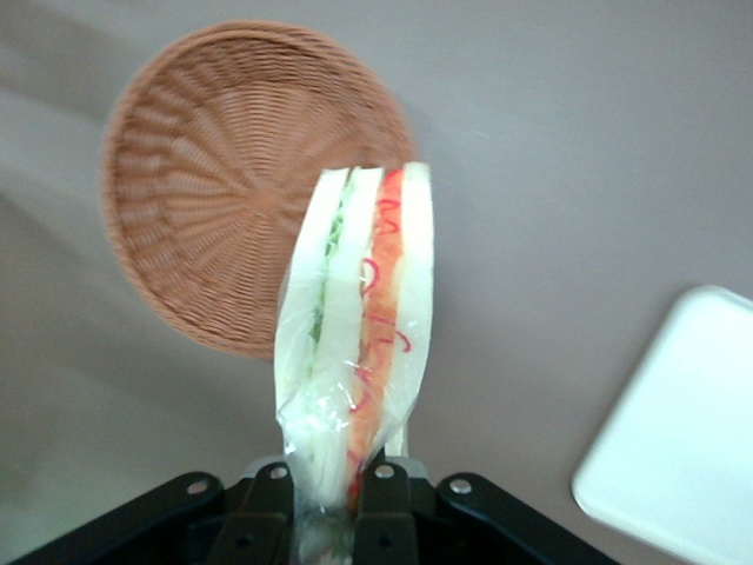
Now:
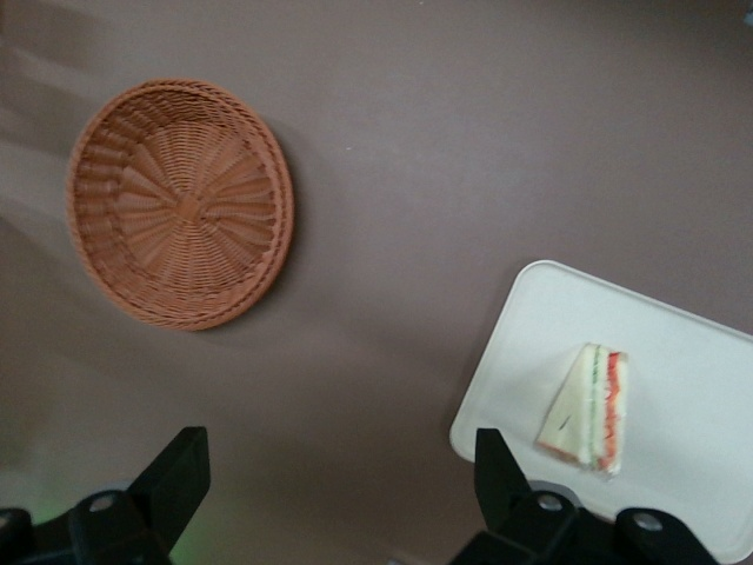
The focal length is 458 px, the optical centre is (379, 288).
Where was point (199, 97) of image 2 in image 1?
[293, 50]
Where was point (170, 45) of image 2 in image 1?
out of view
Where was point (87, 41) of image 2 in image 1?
out of view
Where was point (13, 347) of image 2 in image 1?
[16, 360]
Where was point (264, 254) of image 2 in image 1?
hidden
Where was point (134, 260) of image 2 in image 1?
[185, 261]
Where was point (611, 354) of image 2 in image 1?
out of view
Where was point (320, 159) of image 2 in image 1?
[440, 144]
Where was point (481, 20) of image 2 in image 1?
out of view
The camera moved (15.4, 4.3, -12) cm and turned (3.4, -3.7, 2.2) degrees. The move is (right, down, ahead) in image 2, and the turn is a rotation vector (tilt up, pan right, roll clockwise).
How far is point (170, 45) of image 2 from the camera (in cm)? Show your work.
In image 1: out of view, so can't triangulate
Estimated depth ≈ 56.9 cm
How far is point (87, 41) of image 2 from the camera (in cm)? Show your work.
In image 1: out of view, so can't triangulate
Estimated depth ≈ 58.4 cm
